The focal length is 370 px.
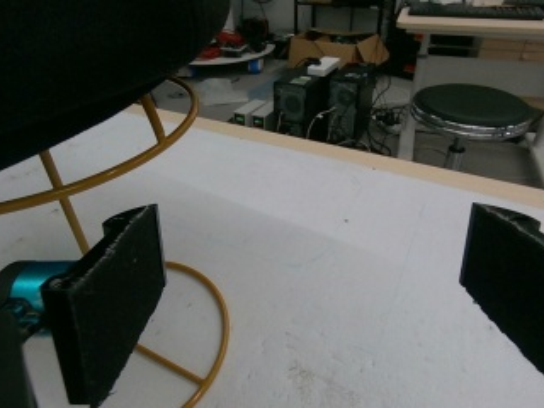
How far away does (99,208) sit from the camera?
42.0 cm

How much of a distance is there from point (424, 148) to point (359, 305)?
1707 millimetres

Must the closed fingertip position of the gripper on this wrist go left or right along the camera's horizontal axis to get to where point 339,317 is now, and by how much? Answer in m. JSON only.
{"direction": "right", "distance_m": 0.044}

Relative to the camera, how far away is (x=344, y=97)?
1746 millimetres

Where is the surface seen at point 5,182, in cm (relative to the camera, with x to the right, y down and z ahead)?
(-34.1, -2.7, 47.2)

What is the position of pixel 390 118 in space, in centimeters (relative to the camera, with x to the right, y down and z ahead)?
(67.2, -48.9, 209.4)

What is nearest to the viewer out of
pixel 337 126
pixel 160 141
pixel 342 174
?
pixel 160 141

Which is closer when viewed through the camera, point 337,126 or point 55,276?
point 55,276

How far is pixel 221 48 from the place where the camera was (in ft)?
9.64

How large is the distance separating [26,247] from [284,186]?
280 millimetres

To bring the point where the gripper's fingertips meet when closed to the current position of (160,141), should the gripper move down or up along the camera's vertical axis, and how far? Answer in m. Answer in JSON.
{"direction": "up", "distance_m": 0.031}

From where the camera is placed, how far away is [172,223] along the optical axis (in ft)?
1.29

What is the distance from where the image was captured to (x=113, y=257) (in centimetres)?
7.1

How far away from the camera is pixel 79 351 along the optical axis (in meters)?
0.06

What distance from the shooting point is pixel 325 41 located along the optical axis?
2.62 meters

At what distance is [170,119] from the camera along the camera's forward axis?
0.62 meters

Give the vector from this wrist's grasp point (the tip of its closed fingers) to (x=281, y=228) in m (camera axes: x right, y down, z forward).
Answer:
(0.001, 0.019, 0.269)

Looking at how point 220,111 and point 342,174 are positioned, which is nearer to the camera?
point 342,174

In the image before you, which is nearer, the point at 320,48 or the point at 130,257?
the point at 130,257

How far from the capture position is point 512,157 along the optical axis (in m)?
1.76

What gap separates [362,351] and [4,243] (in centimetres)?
36.1

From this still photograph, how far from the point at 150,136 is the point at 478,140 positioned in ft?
2.74

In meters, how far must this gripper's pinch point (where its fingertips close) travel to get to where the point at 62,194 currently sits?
0.08

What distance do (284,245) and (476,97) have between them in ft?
3.25

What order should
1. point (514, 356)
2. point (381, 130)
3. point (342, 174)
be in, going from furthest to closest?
point (381, 130) → point (342, 174) → point (514, 356)

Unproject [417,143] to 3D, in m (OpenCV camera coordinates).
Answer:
(0.738, -0.307, 1.869)

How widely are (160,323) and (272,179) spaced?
0.23 meters
